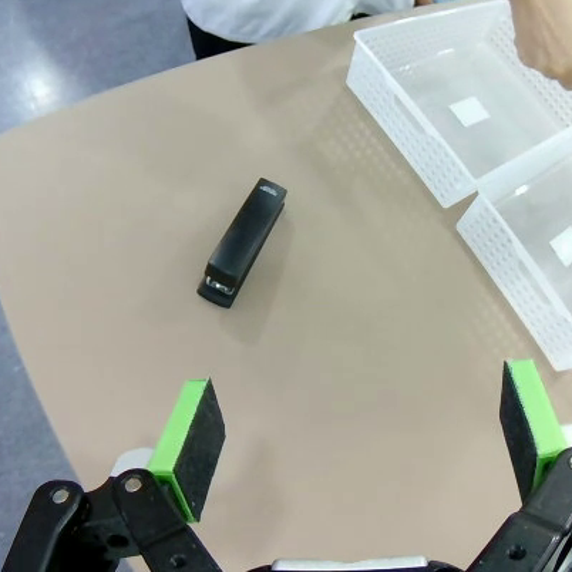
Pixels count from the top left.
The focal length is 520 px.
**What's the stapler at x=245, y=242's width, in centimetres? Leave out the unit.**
3.2

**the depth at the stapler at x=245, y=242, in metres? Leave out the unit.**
0.421

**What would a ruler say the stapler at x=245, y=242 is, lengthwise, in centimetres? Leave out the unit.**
12.0

